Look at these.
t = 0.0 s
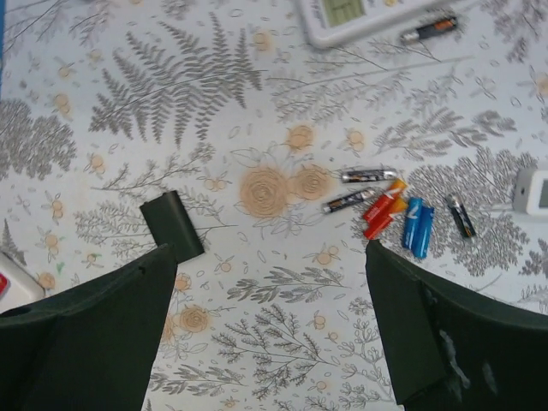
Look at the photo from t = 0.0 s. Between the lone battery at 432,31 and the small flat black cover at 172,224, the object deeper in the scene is the small flat black cover.
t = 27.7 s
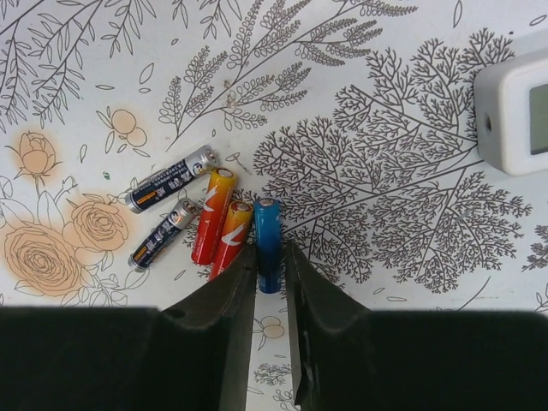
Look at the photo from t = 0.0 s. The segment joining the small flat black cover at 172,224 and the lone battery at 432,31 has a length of 0.258 m.
